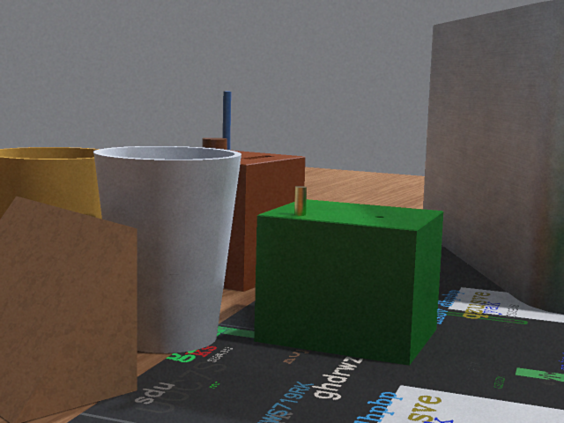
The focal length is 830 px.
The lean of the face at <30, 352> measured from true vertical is 38°.
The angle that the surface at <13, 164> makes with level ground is 90°.
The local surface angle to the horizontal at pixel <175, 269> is 83°.
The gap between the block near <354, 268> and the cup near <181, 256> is 1.2 centimeters.
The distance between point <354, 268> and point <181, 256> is 7.9 centimeters.
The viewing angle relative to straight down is 81°.
